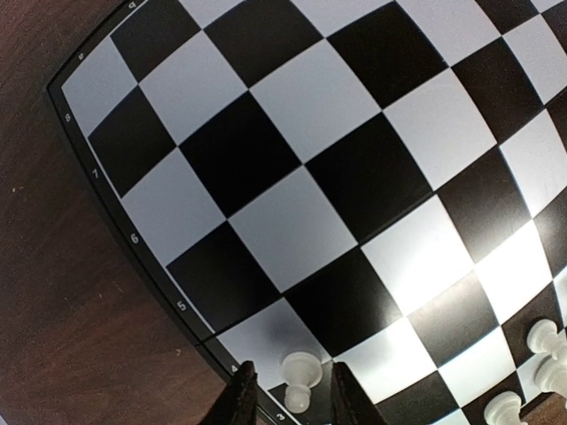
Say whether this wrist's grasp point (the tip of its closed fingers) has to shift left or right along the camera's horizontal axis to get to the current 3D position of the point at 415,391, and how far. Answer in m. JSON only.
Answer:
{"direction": "right", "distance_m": 0.051}

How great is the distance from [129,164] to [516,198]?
146 mm

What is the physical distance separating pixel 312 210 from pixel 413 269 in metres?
0.04

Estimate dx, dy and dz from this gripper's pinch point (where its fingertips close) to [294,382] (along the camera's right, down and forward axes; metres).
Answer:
(0.000, 0.004, 0.001)

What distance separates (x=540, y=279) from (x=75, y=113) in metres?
0.21

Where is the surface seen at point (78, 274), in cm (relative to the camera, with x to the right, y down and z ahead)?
(-11.2, 2.9, 12.8)

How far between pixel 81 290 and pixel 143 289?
0.04 metres

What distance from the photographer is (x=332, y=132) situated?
0.09 metres

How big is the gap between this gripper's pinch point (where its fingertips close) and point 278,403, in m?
0.03

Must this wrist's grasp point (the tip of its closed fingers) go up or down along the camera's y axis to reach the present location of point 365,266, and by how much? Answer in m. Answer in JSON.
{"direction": "up", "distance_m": 0.037}

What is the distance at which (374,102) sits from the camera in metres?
0.09

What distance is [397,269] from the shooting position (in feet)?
0.32

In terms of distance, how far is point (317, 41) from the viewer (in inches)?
3.46

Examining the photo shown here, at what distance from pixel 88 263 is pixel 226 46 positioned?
0.396ft

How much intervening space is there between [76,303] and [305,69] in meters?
0.16

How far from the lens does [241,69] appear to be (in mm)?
92

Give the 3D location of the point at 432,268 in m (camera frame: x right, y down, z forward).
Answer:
(0.050, 0.017, 0.096)

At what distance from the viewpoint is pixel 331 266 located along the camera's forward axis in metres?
0.10

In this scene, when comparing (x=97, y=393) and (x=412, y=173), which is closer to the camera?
(x=412, y=173)

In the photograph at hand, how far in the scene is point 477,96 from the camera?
8.5 centimetres

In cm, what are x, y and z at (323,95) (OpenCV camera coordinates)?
(1.1, -4.1, 9.1)

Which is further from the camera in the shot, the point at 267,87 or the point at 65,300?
the point at 65,300

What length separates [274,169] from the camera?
0.10 meters

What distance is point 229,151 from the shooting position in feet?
0.32
